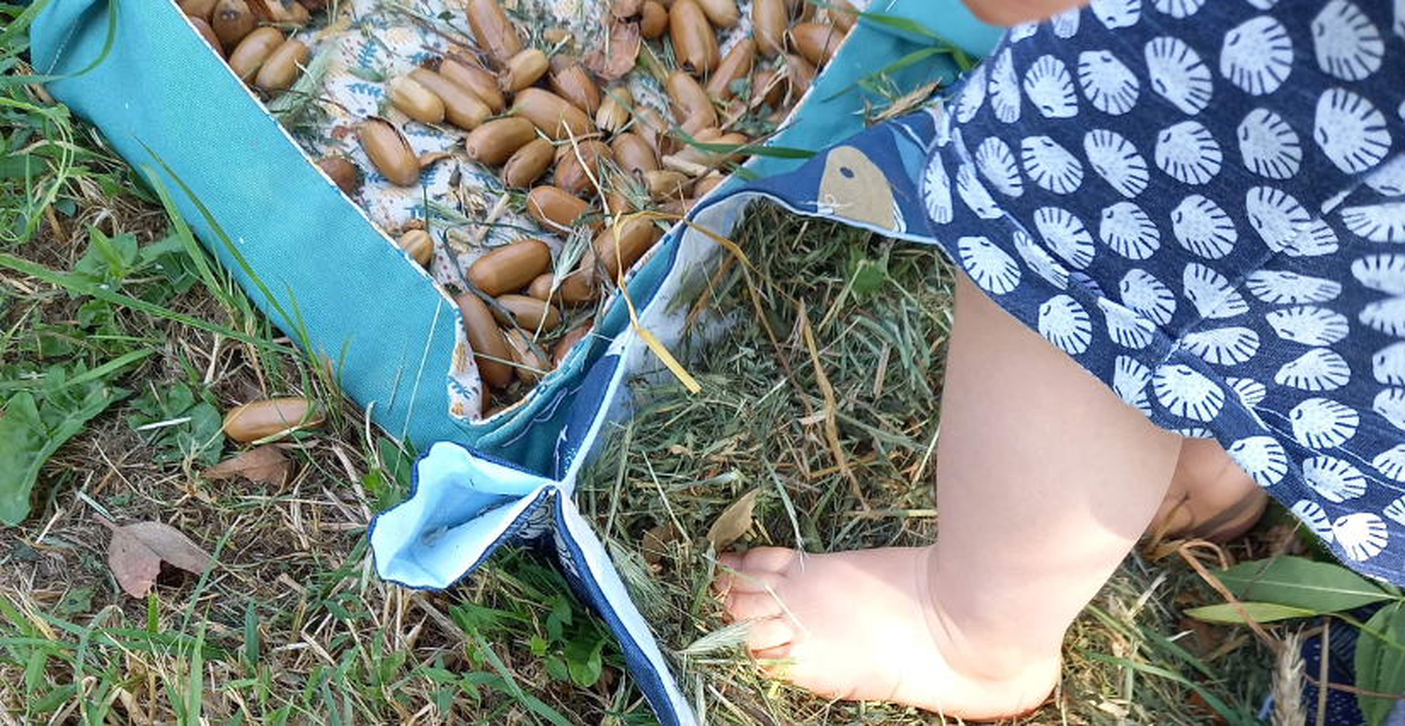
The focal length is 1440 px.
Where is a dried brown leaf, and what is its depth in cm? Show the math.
Location: (150, 554)
Edges: (108, 553), (213, 558)
Apparent size = √((213 - 108)² + (558 - 553)²) = 105 px
Real size ≈ 3.2 cm
Distance = focal length · real size / apparent size = 1440 · 3.2 / 105 = 43.9 cm
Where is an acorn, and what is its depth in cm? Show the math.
Location: (271, 418)
Edges: (223, 426), (321, 411)
Apparent size = √((321 - 223)² + (426 - 411)²) = 99 px
Real size ≈ 3.1 cm
Distance = focal length · real size / apparent size = 1440 · 3.1 / 99 = 45.1 cm
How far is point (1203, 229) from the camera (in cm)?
31.3
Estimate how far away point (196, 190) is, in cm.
48.0
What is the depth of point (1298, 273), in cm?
31.0
